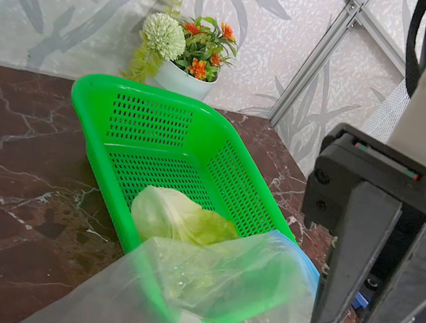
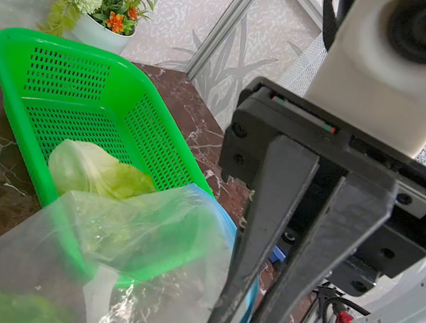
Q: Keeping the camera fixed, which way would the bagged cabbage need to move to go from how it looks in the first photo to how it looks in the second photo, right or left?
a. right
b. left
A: b. left
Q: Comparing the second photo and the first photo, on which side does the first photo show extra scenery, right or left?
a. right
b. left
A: b. left
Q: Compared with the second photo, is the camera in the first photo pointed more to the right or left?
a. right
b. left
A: b. left
